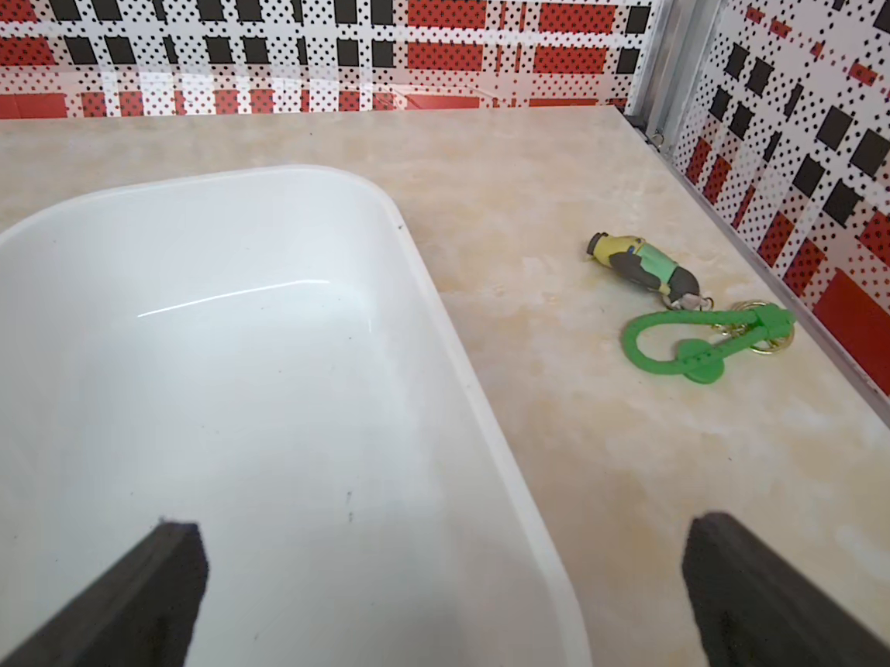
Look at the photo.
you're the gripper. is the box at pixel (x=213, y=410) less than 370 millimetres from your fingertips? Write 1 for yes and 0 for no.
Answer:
1
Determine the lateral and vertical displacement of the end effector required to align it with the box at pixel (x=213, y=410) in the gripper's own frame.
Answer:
left: 99 millimetres / down: 69 millimetres
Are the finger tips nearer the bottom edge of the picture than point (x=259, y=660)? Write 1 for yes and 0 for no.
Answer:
0
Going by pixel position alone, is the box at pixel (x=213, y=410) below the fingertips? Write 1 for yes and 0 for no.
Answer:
0
